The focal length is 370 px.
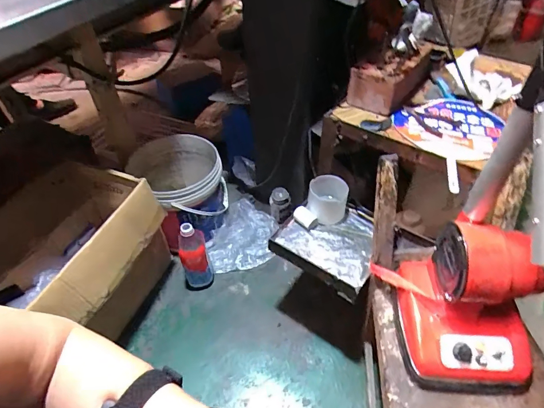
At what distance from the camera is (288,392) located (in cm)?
85.2

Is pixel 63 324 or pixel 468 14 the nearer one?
pixel 63 324

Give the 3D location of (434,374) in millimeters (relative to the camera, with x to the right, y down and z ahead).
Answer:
(250, 262, 565)

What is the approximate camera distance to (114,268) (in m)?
0.785

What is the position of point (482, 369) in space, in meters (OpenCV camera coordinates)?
(0.318, 0.249, 0.552)

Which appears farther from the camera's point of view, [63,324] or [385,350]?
[385,350]

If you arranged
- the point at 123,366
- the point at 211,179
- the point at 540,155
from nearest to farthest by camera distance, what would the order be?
the point at 123,366, the point at 540,155, the point at 211,179

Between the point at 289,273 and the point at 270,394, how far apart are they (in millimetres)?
308

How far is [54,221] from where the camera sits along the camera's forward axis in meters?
0.863

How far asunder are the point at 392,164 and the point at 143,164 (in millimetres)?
807

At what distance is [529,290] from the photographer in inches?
20.75

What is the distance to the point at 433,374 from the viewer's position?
1.855 feet

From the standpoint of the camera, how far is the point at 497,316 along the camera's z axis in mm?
580

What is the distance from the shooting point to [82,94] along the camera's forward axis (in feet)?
5.246

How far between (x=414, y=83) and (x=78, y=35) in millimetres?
731

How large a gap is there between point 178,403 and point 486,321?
50.1 cm

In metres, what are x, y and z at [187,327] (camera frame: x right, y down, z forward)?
(-0.217, 0.318, 0.963)

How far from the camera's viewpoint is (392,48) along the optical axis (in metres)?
0.766

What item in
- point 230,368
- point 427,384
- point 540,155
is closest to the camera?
point 540,155

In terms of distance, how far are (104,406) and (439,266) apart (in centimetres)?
52.4

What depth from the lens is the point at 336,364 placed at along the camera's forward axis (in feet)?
2.885

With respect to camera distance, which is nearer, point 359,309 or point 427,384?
point 427,384

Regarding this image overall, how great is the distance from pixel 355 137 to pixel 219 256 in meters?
0.533
